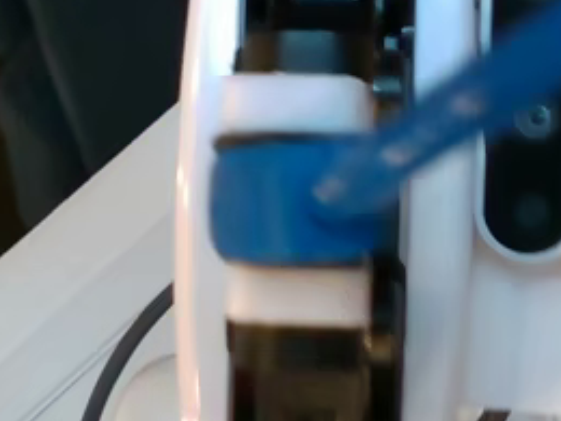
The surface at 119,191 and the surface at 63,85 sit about 103 centimetres from each other.
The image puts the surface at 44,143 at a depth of 279 centimetres.
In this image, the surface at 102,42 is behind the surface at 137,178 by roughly 94 centimetres.
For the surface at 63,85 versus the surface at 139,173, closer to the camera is the surface at 139,173.
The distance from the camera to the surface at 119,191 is 153 centimetres.
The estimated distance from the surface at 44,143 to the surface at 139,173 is 130 centimetres.
